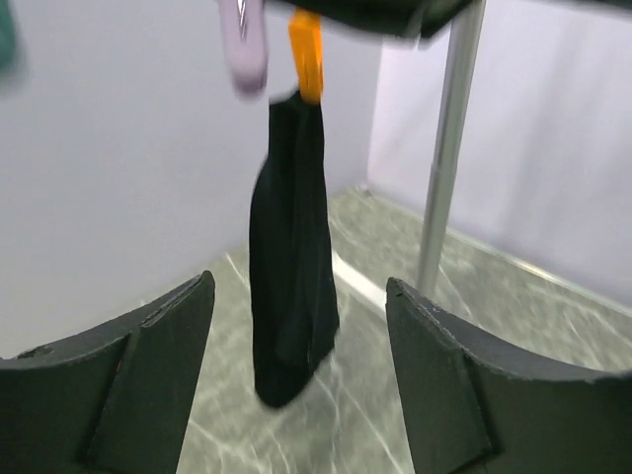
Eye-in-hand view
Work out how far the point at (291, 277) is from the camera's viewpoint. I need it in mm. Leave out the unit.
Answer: 308
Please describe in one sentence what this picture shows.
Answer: Between two black gripper fingers, a piece of black fabric hangs from an orange peg, with a pale purple peg beside it, a metal pole behind it, and plain light walls and a grey floor in the background.
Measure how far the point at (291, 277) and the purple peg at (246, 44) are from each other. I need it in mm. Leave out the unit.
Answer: 199
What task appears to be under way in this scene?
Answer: The gripper appears to be handling laundry that is hung up with pegs.
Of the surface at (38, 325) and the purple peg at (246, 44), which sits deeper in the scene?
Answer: surface at (38, 325)
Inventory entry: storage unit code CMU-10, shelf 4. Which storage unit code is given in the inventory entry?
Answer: The storage unit code is CMU-10.
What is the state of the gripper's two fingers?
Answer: Open and apart
